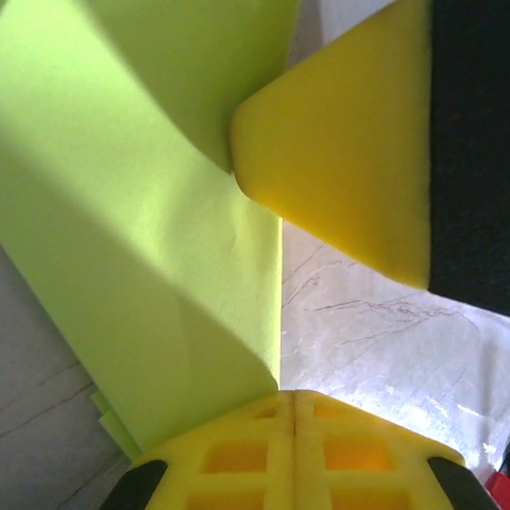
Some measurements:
How far up or down in the gripper frame must the TCP shift to be aligned with the paper @ 99,103 (metres)?
Shift 0.066 metres up to line up.
To center the gripper on the paper @ 99,103, go left or right?
I'm going with left.
Tell me how far into the scene the paper @ 99,103 sits, measured from the camera. Measure in metres.
The camera is 0.057 metres from the paper @ 99,103.
